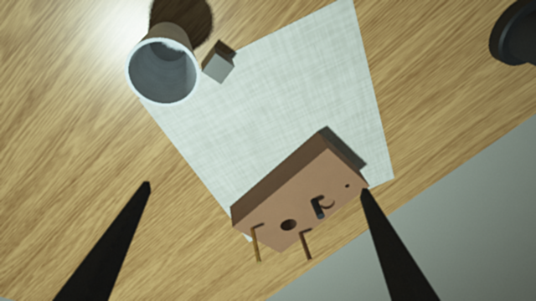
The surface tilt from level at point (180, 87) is 84°.
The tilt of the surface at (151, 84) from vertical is 6°.
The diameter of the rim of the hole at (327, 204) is 2.3 cm.
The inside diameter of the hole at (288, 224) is 2.7 cm.
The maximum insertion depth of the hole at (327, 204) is 0.6 cm.
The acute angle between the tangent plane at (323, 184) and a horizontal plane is 0°.
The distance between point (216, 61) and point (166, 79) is 5.9 cm.
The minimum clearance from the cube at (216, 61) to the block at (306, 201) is 16.2 cm.
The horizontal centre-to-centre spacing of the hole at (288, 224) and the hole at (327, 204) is 7.0 cm.
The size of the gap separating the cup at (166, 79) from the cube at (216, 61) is 1.6 cm.
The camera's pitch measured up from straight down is 37°.
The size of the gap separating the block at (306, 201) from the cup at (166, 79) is 20.1 cm.
